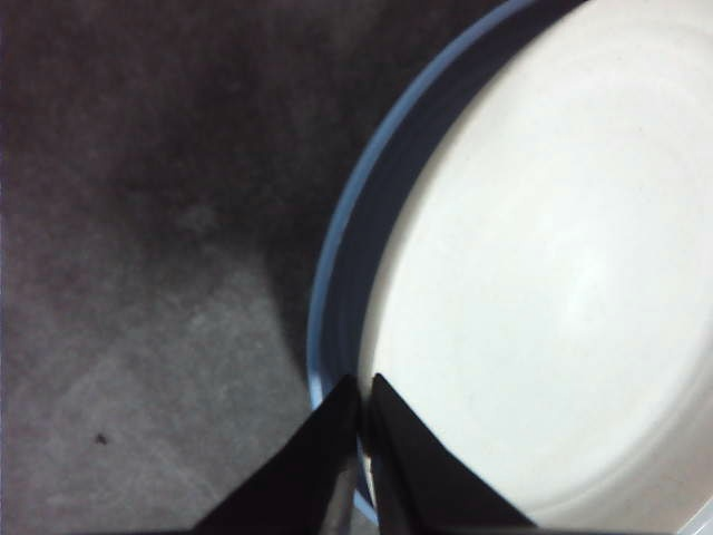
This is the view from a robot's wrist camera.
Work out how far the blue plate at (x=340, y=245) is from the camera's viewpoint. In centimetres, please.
13.6 cm
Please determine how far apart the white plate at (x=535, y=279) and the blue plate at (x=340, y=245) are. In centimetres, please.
5.3 cm
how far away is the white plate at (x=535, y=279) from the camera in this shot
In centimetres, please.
13.4 cm
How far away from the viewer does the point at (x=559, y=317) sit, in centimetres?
14.5 cm
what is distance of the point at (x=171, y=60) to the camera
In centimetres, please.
12.4 cm
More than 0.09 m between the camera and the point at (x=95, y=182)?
yep
